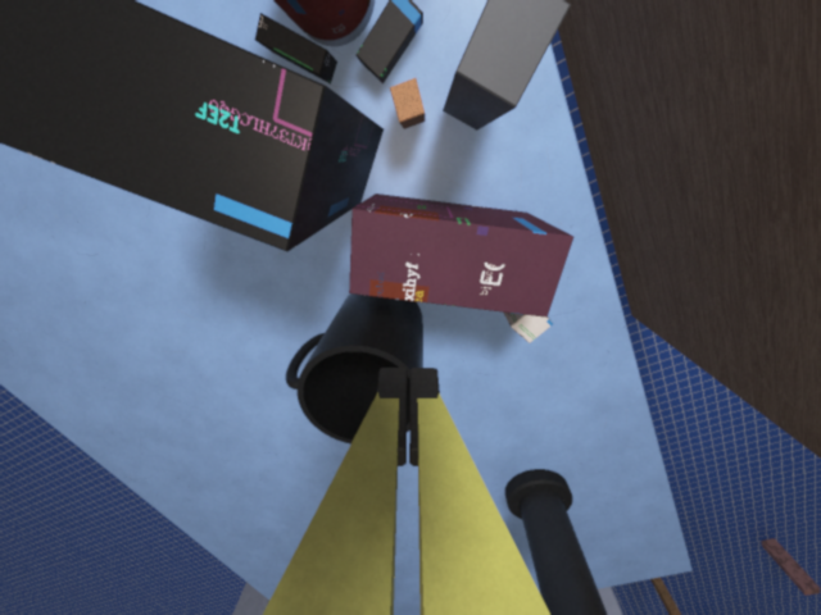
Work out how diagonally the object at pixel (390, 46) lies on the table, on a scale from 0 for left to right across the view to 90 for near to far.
50°
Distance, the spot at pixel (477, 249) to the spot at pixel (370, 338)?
0.098 m
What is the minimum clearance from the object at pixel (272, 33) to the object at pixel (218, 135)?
0.015 m
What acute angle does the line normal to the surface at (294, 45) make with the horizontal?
90°
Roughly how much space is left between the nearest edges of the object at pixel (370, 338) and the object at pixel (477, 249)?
0.029 m
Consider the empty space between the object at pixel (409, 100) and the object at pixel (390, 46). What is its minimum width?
0.016 m
